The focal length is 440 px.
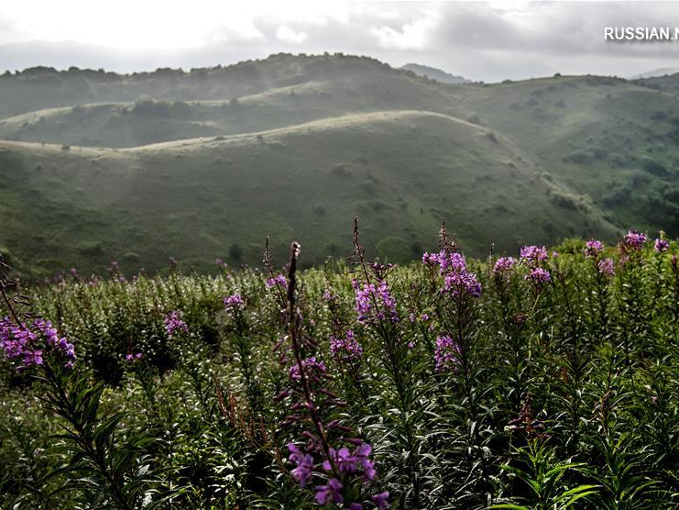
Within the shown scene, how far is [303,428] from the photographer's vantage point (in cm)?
588

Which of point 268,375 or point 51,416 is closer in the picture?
point 268,375

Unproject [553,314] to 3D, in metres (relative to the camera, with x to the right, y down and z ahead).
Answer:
(3.93, 1.09, 7.89)

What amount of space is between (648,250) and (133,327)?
54.4 ft

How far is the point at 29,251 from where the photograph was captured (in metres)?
54.3

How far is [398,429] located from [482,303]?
622cm

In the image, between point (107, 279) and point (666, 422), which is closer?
point (666, 422)

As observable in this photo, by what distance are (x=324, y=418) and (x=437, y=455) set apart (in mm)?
1236

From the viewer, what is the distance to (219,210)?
73.9 meters

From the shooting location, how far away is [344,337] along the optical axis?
604 cm

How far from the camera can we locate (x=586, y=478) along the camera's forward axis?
4136 mm

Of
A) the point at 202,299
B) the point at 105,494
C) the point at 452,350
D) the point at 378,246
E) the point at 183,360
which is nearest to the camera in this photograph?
the point at 105,494

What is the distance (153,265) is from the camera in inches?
2332

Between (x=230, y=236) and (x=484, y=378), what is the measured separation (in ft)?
216

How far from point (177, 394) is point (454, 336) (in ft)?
18.6

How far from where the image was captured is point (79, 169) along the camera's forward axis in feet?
245

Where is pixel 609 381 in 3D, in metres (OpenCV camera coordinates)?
(2.82, 1.31, 4.44)

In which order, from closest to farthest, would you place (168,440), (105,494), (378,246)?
(105,494) < (168,440) < (378,246)

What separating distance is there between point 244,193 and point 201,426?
75.5 meters

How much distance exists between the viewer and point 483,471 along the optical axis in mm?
4212

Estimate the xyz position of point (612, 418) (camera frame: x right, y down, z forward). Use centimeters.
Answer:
(270, 162, 422)

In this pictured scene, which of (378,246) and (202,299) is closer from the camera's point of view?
(202,299)

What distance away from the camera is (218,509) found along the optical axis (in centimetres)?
504
